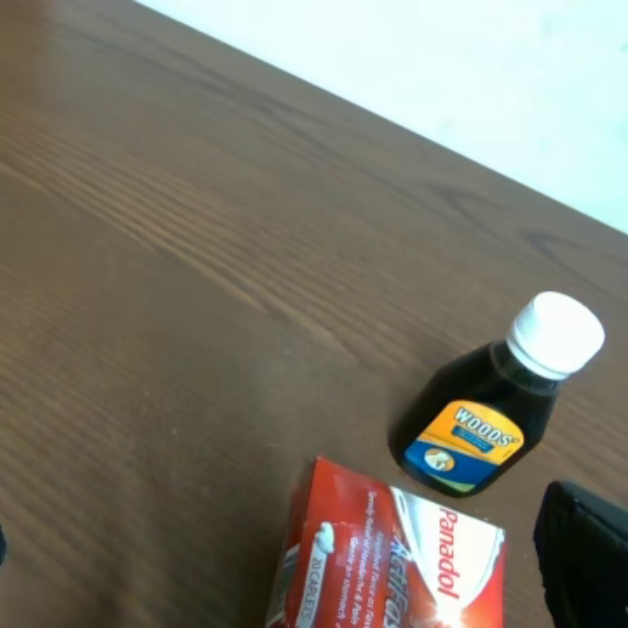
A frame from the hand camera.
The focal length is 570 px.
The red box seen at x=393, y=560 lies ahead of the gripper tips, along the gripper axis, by 8.1cm.
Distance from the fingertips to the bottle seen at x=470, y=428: 18.1cm.
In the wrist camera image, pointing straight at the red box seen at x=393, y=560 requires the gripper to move down.
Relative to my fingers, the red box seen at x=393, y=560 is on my right.
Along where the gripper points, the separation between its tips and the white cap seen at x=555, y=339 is 11.7cm.
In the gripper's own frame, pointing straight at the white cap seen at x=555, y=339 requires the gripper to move down.
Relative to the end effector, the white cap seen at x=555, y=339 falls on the right.
